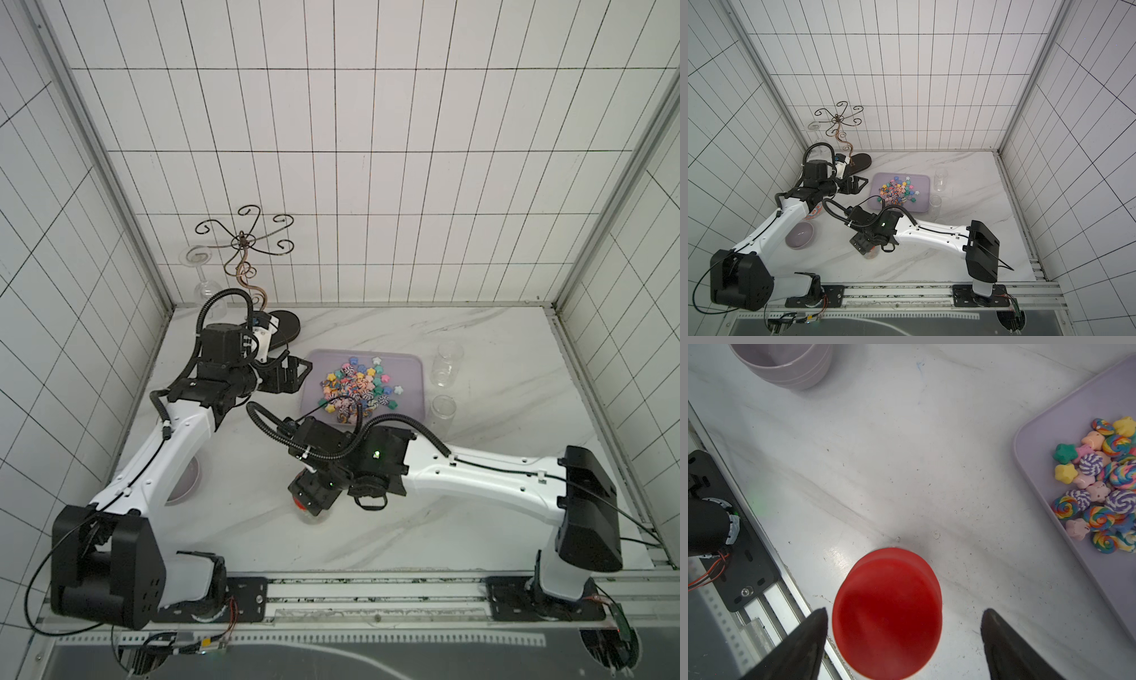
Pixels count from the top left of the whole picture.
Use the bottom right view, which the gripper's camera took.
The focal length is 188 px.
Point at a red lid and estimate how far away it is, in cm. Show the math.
Location: (886, 615)
Edge pixels: (832, 614), (942, 614)
Size in pixels = 942 - 832 = 110 px
Actual size: about 6.3 cm
Depth = focal length * actual size / size in pixels = 188 * 6.3 / 110 = 10.8 cm
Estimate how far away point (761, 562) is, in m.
0.232
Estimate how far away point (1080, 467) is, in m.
0.219
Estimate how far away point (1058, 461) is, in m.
0.236
